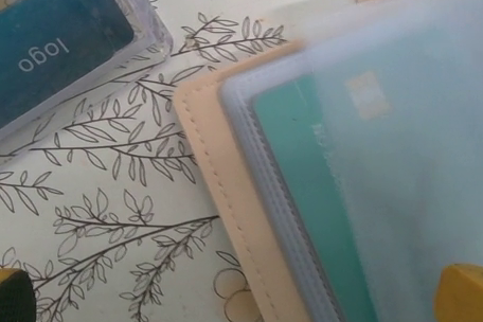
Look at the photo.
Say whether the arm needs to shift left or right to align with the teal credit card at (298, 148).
Right
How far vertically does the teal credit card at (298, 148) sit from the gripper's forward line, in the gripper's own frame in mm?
24 mm up
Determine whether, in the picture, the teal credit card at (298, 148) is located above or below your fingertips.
Above
